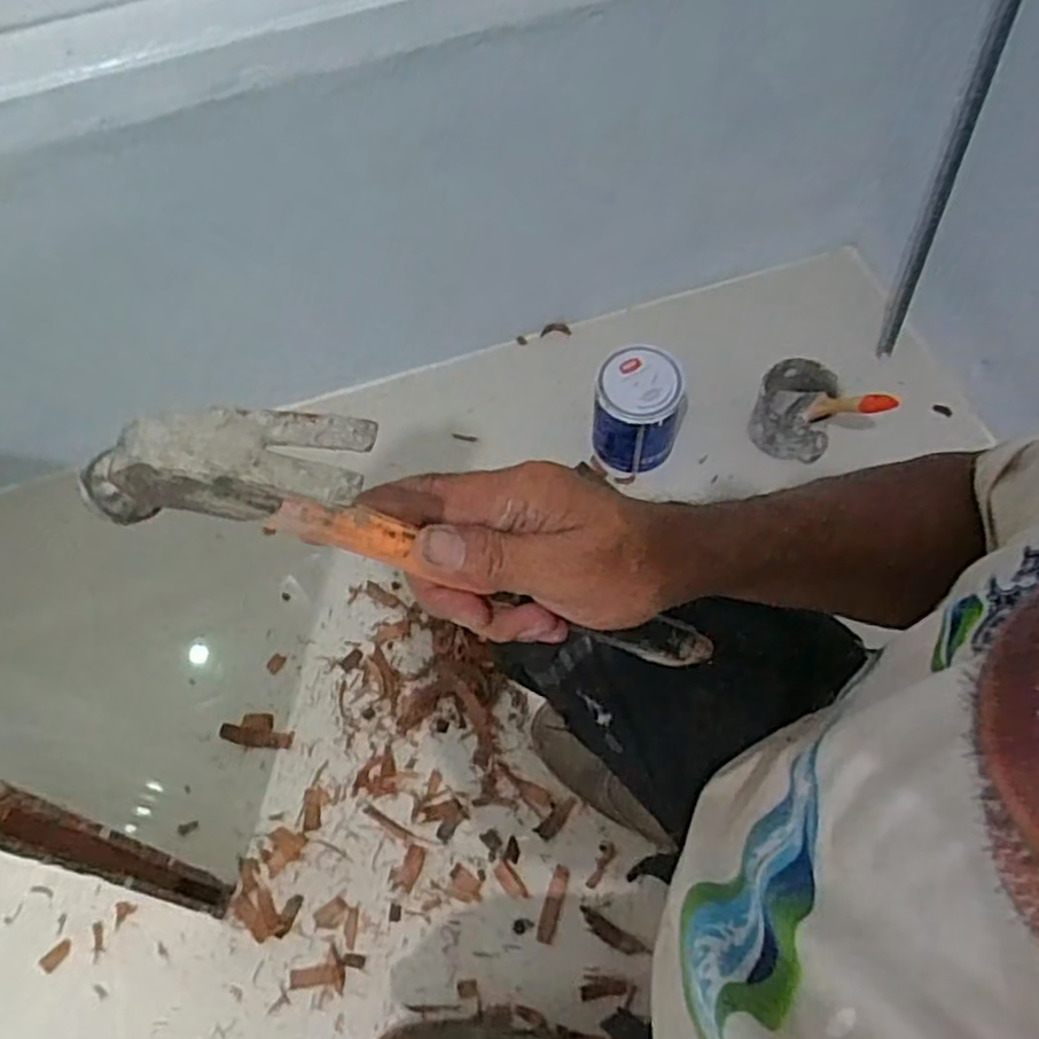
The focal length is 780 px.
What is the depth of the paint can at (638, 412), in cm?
102.9
